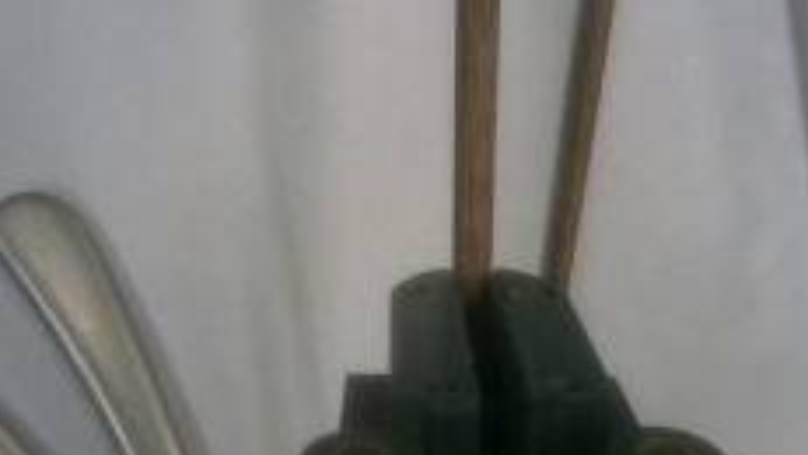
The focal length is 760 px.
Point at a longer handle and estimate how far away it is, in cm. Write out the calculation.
Location: (43, 239)
Edge pixels: (87, 393), (148, 359)
Size in pixels = √((148 − 87)² + (393 − 359)²) = 70 px
Real size ≈ 1.4 cm
Depth = focal length × real size / size in pixels = 760 × 1.4 / 70 = 15.2 cm
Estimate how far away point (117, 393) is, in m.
0.159
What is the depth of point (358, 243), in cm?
17.4
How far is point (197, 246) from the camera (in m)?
0.167
